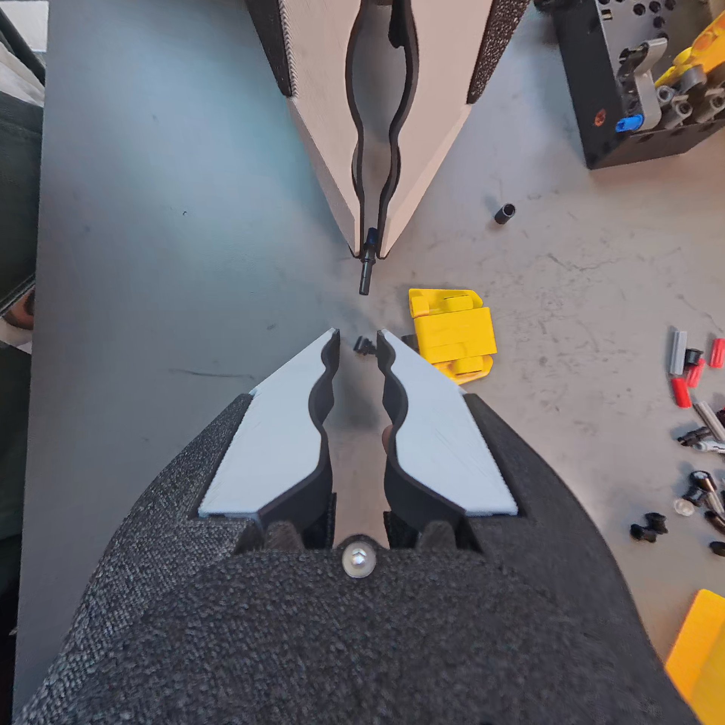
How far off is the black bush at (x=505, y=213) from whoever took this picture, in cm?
15.5 cm
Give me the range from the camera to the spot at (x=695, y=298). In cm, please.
16.8 cm
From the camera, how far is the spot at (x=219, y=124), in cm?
15.7 cm
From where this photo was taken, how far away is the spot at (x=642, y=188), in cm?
16.9 cm
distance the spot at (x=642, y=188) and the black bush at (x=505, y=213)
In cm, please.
8.6 cm
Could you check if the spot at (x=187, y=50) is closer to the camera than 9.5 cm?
No
